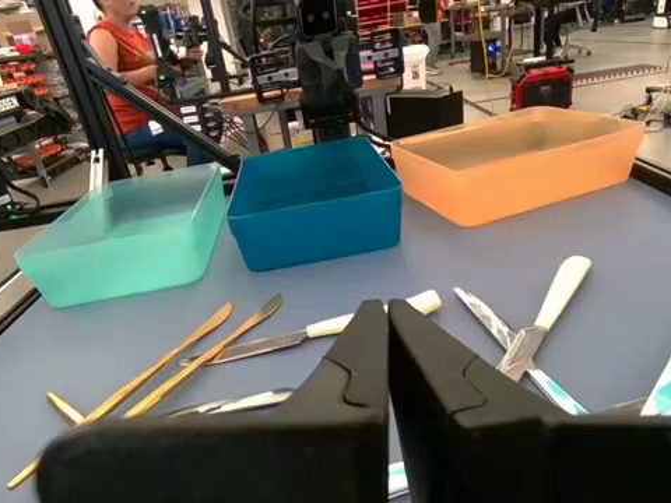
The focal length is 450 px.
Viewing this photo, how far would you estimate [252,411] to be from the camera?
30.3 centimetres

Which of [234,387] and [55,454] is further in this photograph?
[234,387]

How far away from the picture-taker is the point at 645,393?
0.27 meters

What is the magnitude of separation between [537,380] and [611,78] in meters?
5.58

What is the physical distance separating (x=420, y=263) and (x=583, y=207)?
20.5 cm

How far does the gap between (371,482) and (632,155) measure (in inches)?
23.94

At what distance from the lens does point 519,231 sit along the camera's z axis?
473mm

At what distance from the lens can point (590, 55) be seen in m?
5.18

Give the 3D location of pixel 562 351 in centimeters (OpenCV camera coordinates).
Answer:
(15.4, 6.8, 30.7)

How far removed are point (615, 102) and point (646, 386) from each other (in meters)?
4.79

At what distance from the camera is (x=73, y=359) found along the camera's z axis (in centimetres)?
39.3

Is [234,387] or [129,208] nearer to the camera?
[234,387]

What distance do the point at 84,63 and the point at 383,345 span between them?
753mm

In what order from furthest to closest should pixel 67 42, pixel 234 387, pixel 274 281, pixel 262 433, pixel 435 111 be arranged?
pixel 435 111, pixel 67 42, pixel 274 281, pixel 234 387, pixel 262 433

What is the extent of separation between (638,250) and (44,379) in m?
0.52

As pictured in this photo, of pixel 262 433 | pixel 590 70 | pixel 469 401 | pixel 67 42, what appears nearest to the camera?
pixel 262 433

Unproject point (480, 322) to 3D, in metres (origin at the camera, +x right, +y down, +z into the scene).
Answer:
(0.112, 0.054, 0.350)

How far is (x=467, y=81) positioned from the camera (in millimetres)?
5189

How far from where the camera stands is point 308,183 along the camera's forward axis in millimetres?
700

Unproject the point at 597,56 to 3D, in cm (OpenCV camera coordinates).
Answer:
(295.3, -219.7, 507.6)

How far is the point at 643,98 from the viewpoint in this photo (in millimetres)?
4110

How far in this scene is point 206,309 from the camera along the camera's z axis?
0.43m

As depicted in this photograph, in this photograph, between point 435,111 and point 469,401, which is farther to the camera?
point 435,111
